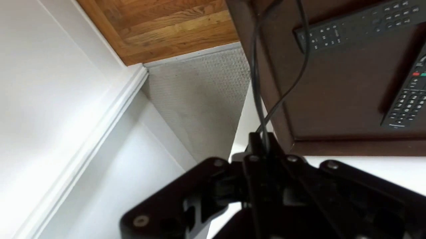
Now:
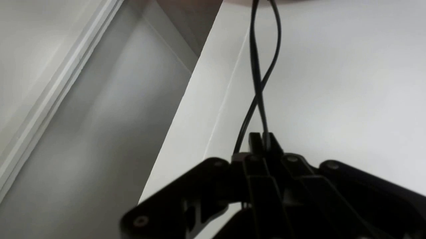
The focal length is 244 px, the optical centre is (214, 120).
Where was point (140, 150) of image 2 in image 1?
out of view
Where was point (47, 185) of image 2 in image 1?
out of view
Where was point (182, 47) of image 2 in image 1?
[173, 145]
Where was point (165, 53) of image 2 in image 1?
[157, 154]
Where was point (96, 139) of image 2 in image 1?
out of view
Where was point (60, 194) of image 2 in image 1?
out of view
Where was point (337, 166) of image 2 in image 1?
on the gripper
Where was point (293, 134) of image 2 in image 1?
out of view
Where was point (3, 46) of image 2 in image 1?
out of view
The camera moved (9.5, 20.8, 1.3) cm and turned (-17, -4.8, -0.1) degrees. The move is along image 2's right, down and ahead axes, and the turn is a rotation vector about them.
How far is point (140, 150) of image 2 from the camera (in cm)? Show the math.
Same point in image 1: out of view, so can't triangulate
Depth ~ 171.2 cm
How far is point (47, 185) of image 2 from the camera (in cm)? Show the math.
Same point in image 1: out of view, so can't triangulate
Depth ~ 120.5 cm
